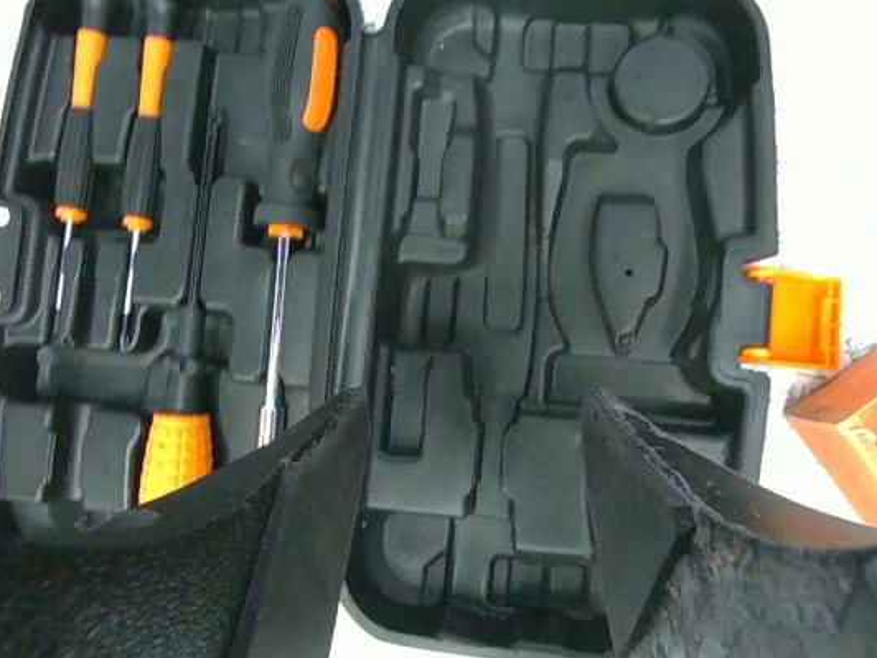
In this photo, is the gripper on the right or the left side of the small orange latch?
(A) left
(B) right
A
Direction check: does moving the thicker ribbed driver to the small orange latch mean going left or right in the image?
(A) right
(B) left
A
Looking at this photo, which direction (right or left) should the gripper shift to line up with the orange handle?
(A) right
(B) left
B
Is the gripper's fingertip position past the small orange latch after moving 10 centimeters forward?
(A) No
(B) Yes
B
